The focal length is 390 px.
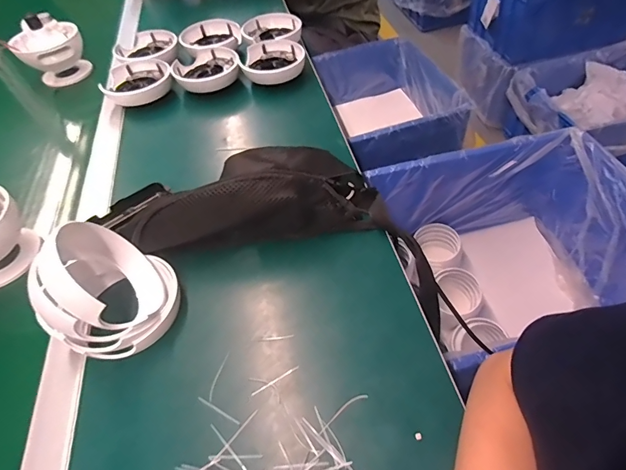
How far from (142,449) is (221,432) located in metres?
0.069

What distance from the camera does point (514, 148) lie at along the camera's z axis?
30.21 inches

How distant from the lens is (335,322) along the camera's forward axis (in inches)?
16.24

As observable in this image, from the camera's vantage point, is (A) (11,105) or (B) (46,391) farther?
(A) (11,105)

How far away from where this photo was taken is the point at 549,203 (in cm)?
92.6

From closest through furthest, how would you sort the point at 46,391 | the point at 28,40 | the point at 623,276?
the point at 46,391 → the point at 623,276 → the point at 28,40

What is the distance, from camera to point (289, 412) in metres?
0.356

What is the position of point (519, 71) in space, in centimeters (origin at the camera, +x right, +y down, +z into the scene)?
(80.0, -63.2, 142.8)

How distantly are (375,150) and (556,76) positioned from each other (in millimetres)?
1088

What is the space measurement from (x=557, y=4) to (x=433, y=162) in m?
1.087

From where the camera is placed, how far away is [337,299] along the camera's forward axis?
429mm

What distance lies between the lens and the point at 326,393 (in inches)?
14.33

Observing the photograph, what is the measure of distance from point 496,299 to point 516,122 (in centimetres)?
97.2

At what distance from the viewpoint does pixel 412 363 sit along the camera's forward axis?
37.0 cm

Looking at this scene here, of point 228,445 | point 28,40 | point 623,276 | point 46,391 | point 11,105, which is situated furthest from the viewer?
point 11,105

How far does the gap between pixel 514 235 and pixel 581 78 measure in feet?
3.161

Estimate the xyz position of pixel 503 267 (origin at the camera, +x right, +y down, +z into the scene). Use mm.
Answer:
(469, 80, 909)

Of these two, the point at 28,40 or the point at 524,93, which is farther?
the point at 524,93

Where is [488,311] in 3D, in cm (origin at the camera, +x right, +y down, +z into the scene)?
(40.6, 17.7, 85.7)

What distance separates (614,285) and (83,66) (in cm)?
117.7

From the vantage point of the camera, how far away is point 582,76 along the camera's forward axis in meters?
1.432

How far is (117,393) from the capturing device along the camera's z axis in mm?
396

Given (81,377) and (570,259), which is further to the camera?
(570,259)
